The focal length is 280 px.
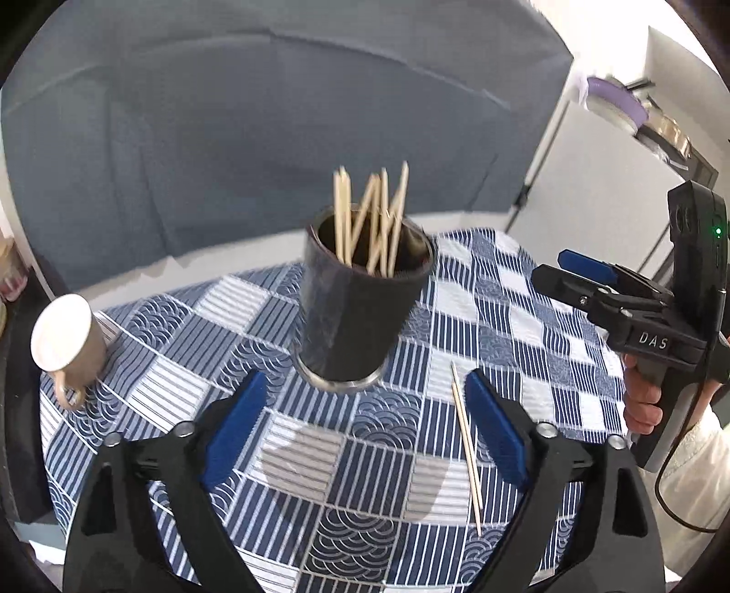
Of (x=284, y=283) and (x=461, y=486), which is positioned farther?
(x=284, y=283)

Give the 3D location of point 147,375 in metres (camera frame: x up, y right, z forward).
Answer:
(-0.086, -0.241, 0.234)

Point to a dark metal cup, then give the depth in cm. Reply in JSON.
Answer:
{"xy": [355, 315], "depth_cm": 21.2}

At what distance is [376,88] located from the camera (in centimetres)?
32.7

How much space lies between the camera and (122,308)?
0.273m

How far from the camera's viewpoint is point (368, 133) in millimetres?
387

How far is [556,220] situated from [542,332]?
522 millimetres

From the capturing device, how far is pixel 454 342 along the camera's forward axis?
38.3 centimetres

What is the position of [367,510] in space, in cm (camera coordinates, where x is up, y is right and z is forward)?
(-20.0, 0.3, 20.7)

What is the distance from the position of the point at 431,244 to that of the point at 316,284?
103 millimetres

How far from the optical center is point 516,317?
1.506ft

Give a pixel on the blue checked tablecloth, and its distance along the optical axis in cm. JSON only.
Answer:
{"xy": [503, 320], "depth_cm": 44.5}

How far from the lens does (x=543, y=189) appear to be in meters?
0.752

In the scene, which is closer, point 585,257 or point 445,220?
point 585,257

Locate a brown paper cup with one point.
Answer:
(65, 337)

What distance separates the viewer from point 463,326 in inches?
16.15

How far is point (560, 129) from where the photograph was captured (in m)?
0.615

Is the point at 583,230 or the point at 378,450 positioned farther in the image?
the point at 583,230

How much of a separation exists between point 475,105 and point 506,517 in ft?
2.205

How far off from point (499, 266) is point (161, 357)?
25.10 inches
